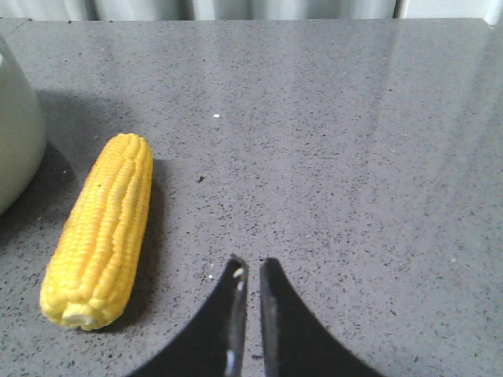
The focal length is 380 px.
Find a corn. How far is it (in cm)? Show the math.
Pixel: (103, 228)
Endpoints: (67, 220), (142, 243)
Size in the image = √((142 − 67)² + (243 − 220)²) = 78 px
Actual size ≈ 4.8 cm
Distance from the camera = focal length × actual size / size in the image = 380 × 4.8 / 78 = 23.4 cm
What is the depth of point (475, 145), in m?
0.360
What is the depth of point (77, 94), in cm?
44.2
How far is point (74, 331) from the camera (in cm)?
23.7
